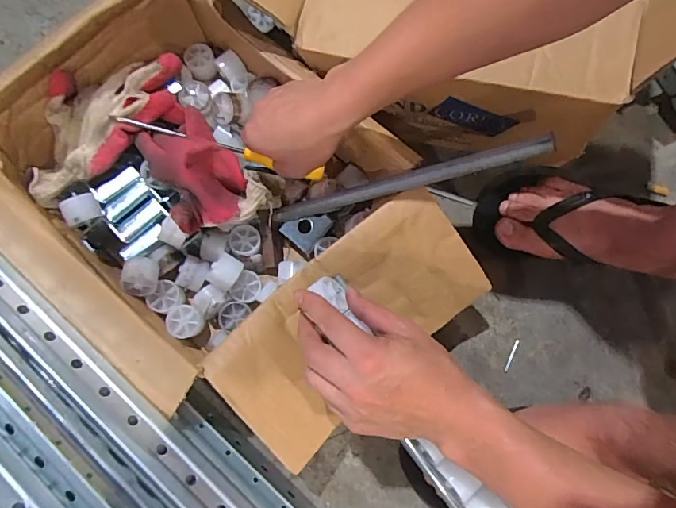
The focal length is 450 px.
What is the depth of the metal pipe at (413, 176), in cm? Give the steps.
Opposite edges: (274, 217), (554, 142)
Physical size ≈ 27.3 cm
Size in the image = √((554 - 274)² + (217 - 142)²) = 290 px
Distance = focal length × physical size / size in the image = 450 × 27.3 / 290 = 42.4 cm
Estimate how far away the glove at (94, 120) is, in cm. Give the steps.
Opposite edges: (161, 55), (54, 207)
Physical size ≈ 19.9 cm
Size in the image = √((161 - 54)² + (207 - 55)²) = 186 px
Distance = focal length × physical size / size in the image = 450 × 19.9 / 186 = 48.1 cm
